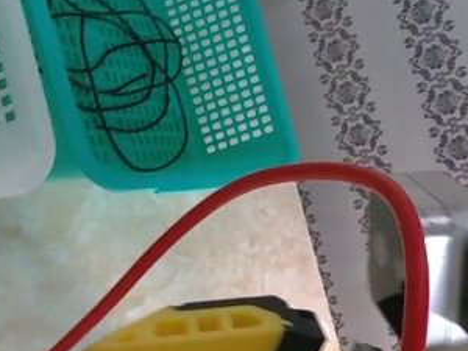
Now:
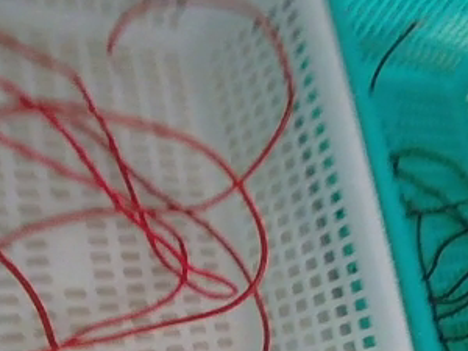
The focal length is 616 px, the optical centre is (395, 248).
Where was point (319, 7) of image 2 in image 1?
out of view
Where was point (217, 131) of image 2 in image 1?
out of view
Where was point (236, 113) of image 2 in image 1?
out of view
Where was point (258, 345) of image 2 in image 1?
out of view
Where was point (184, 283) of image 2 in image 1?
out of view
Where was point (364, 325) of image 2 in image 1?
out of view
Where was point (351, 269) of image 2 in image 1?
out of view
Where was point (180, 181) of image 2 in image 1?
out of view
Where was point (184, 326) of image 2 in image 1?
out of view
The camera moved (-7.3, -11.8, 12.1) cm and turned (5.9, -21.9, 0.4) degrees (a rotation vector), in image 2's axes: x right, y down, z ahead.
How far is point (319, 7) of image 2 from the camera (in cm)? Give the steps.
In image 1: out of view, so can't triangulate
Depth: about 36.3 cm
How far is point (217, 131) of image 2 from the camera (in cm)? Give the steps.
In image 1: out of view, so can't triangulate
Depth: about 39.7 cm
